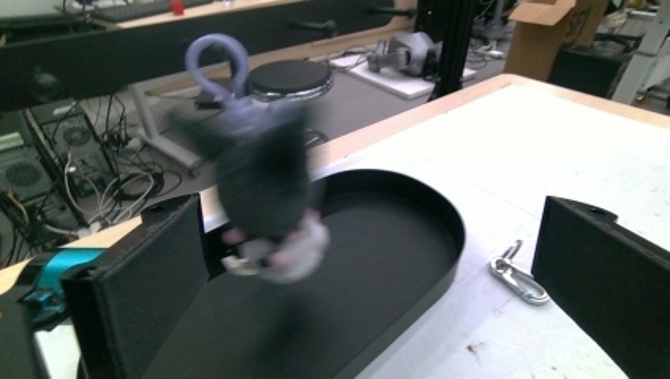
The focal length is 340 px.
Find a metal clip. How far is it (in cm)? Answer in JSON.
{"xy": [517, 278], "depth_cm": 27.4}
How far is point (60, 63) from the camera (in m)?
0.149
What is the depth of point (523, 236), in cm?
31.6
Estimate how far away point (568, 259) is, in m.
0.083
